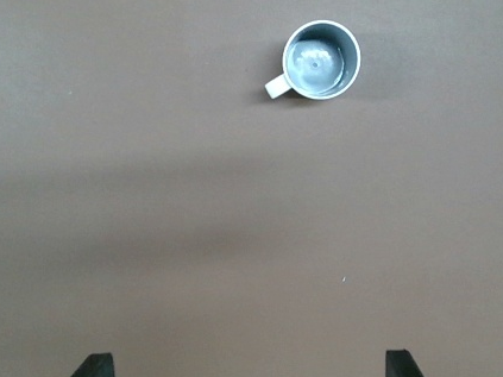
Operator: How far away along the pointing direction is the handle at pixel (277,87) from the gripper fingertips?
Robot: 0.369 m.
